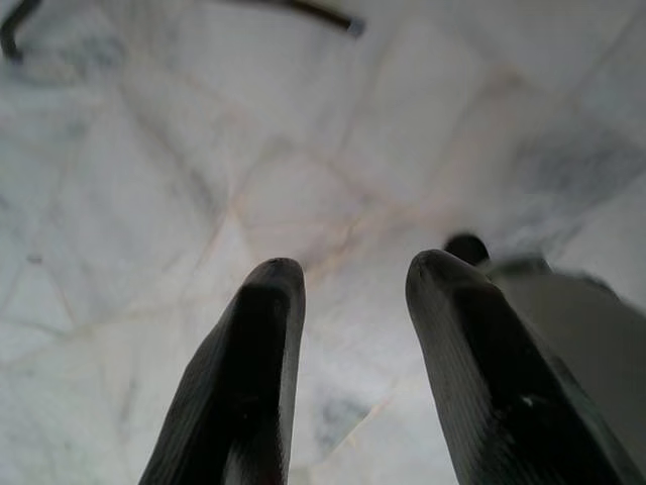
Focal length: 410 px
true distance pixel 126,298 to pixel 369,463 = 53.1 cm
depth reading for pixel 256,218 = 69.6 cm
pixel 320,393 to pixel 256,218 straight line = 31.5 cm
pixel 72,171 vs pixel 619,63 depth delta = 22.1 cm
